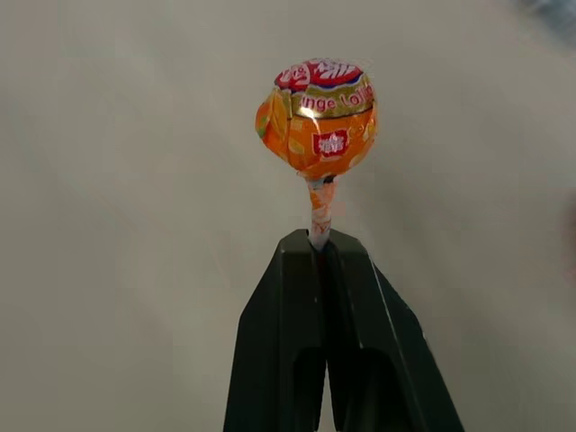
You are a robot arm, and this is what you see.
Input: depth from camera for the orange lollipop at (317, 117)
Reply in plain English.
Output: The depth of the orange lollipop at (317, 117) is 8.0 cm.
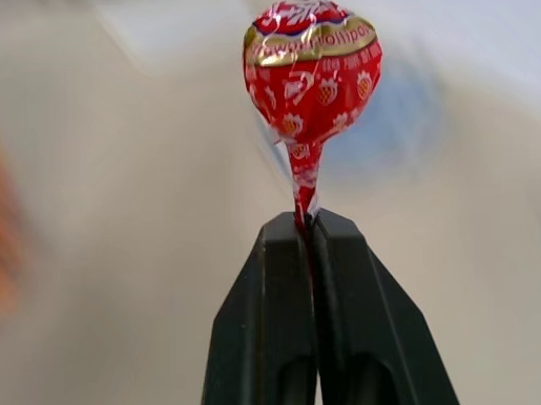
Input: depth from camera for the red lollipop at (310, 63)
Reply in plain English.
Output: The depth of the red lollipop at (310, 63) is 7.9 cm.
